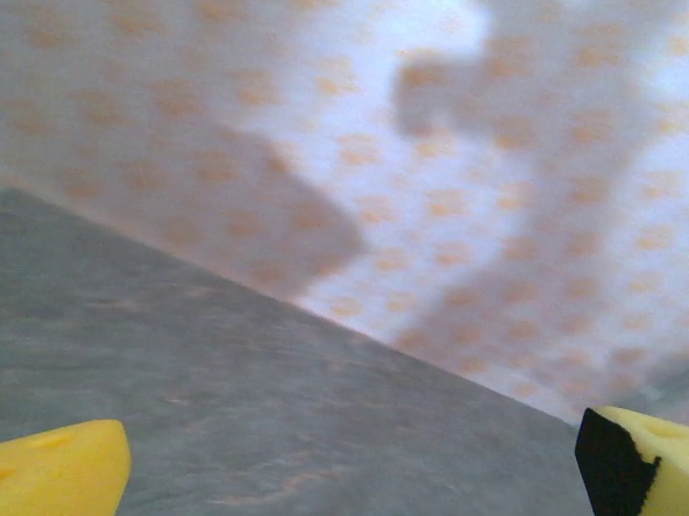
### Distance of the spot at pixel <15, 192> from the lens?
59.3 cm

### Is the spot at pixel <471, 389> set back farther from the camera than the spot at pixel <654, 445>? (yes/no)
yes

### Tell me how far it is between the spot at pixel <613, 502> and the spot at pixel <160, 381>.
54.2 cm

